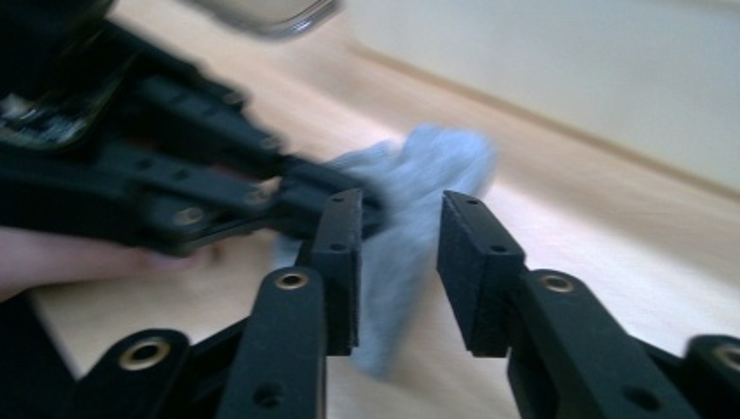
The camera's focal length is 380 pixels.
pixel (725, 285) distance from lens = 138 millimeters
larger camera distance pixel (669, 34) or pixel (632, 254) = pixel (632, 254)
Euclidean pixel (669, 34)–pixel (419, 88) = 116 millimeters
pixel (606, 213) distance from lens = 159 millimeters
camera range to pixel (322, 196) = 126 millimeters
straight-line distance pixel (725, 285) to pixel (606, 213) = 45 millimeters
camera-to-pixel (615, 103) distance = 156 millimeters
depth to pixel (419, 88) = 217 millimeters
